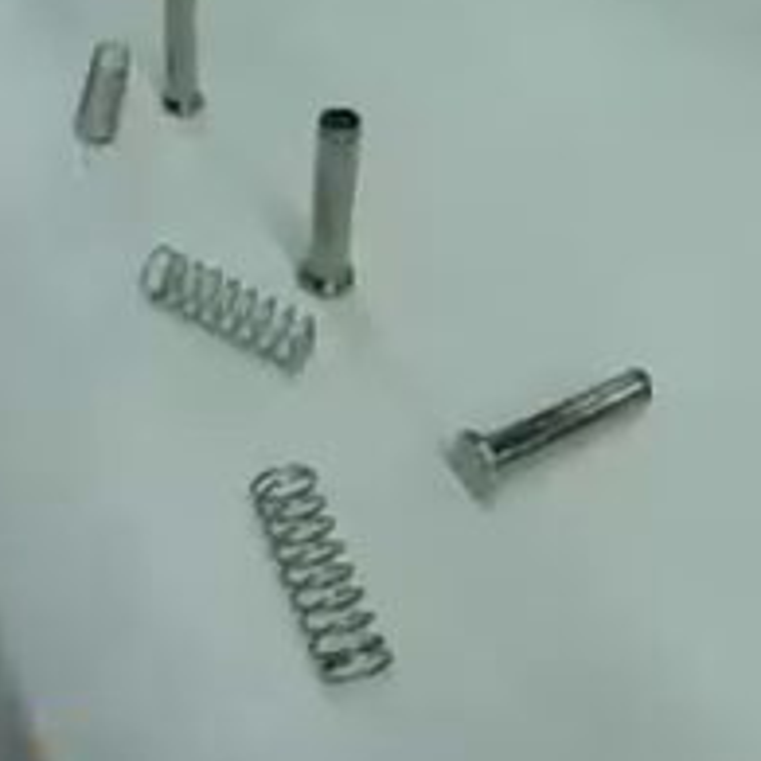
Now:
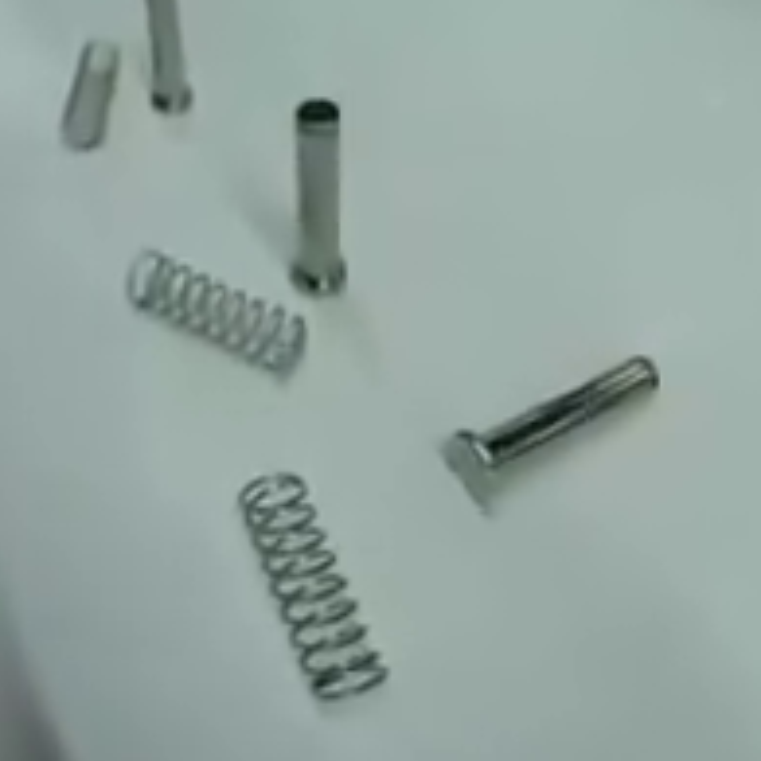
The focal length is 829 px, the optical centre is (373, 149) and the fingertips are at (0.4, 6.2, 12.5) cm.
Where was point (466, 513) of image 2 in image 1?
[468, 510]
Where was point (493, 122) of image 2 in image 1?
[496, 144]
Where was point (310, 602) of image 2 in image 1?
[318, 590]
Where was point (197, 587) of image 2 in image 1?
[203, 574]
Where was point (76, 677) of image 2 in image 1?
[70, 664]
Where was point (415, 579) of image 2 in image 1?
[419, 572]
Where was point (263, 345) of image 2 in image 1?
[274, 341]
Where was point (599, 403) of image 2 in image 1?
[595, 412]
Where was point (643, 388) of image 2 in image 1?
[637, 398]
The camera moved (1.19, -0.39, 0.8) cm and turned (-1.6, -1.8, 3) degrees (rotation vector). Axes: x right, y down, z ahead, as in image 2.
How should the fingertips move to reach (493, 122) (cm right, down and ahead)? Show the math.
In image 1: (496, 144)
Lens distortion: small
Corrected for the turn = (496, 144) rotated by (1.6, 1.8, -3) degrees = (522, 114)
Disparity in x = 522 - 493 = 29 px
Pixels from centre = 522 - 373 = 149 px
Depth = (focal length * move right - pixels from centre * move ahead) / disparity = (829 * 1.19 - 149 * 0.8) / 29 = (986.51 - 119.2) / 29 = 867.31 / 29 = 29.9 cm
Right of the camera = (x - centre x) * depth / focal length = (493 - 373) * 29.9 / 829 = 4.3 cm
Down from the camera = (y - centre y) * depth / focal length = (122 - 149) * 29.9 / 829 = -1.0 cm
Offset = (right, down, depth) - fingertips = (4.3, -1.0, 29.9) - (0.4, 6.2, 12.5) = (3.9, -7.2, 17.4) cm
Between the fingers? no
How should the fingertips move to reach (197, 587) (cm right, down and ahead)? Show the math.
In image 1: (203, 574)
Lens distortion: too large to triangulate
Estimated depth: about 16.0 cm
Right of the camera: about -3.8 cm
Down from the camera: about 9.6 cm
Offset = (right, down, depth) - fingertips = (-3.8, 9.6, 16.0) - (0.4, 6.2, 12.5) = (-4.2, 3.4, 3.5) cm
Between the fingers? no
